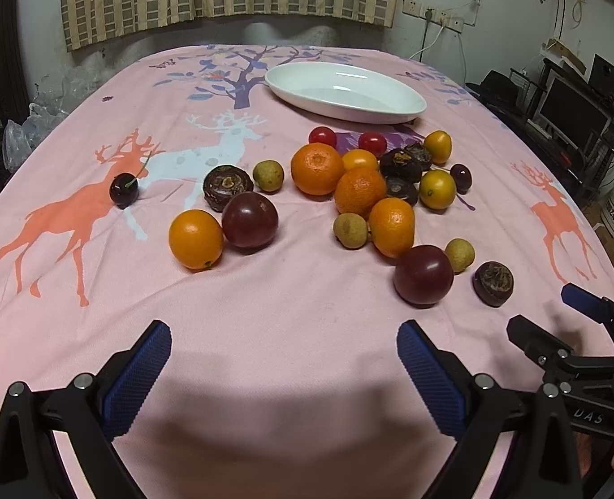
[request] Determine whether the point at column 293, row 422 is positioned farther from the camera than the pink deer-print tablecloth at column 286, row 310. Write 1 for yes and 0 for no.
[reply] 0
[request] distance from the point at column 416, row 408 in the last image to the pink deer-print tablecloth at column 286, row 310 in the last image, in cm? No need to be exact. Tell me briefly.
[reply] About 10 cm apart.
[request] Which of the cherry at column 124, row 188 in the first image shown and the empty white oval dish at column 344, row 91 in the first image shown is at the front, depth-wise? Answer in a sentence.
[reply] The cherry is closer.
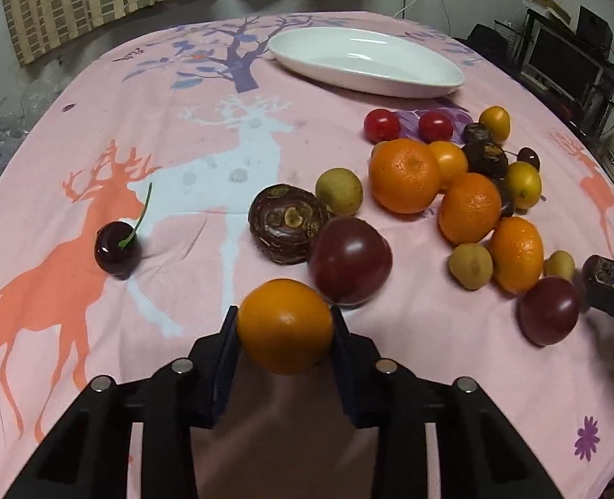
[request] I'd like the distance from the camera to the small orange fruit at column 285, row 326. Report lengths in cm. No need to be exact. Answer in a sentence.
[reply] It's about 9 cm away.
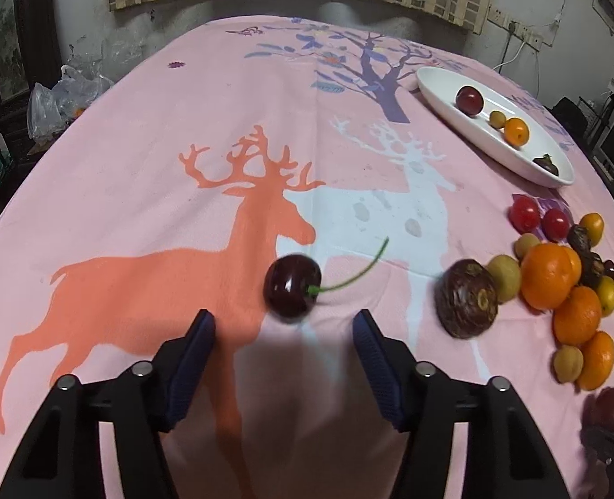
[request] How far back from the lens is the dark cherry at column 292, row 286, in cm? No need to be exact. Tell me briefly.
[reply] Maybe 11 cm.
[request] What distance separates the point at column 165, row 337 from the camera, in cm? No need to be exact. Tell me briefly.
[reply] Roughly 11 cm.
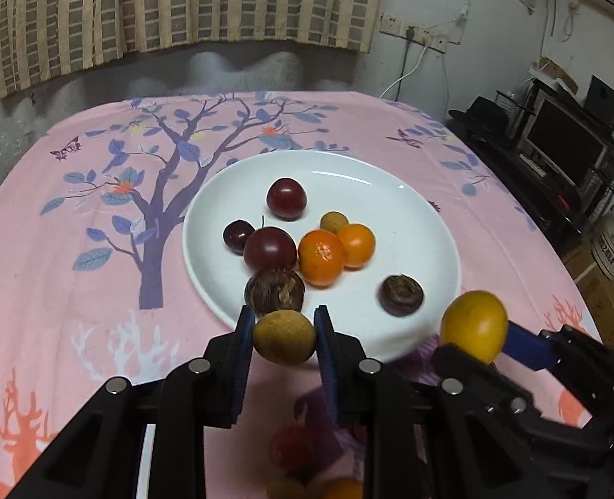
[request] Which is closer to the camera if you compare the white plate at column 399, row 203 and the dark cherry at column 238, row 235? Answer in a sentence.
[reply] The dark cherry sits closer.
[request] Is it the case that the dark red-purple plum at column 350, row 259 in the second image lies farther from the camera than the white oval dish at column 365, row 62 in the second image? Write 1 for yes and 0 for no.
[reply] 0
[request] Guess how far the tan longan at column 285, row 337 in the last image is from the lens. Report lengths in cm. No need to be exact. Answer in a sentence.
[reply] Its depth is about 11 cm.
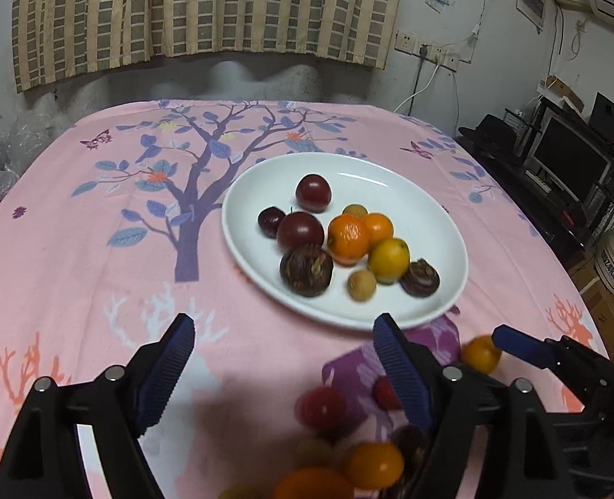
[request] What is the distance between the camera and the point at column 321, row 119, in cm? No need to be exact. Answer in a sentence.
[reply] The point at column 321, row 119 sits about 51 cm away.
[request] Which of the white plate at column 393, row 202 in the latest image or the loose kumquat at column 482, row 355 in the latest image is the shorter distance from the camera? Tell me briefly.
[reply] The loose kumquat, it seems.
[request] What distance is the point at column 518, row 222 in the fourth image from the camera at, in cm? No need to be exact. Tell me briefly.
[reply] Somewhere near 34 cm.
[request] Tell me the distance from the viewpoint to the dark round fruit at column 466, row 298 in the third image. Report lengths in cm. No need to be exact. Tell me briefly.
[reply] Somewhere near 12 cm.
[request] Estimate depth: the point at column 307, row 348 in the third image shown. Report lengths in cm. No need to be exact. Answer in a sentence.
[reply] Its depth is about 12 cm.
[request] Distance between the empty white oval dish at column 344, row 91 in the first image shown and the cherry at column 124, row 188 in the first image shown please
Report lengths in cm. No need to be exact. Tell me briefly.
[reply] Somewhere around 38 cm.
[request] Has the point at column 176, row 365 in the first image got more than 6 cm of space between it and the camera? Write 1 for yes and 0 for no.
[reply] 1
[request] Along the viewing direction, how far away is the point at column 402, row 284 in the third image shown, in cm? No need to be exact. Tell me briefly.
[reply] Estimated at 14 cm.
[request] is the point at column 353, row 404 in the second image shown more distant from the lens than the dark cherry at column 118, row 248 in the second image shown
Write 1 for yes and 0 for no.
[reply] 0
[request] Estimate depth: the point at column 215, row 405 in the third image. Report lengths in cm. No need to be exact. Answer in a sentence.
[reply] It's about 9 cm away.
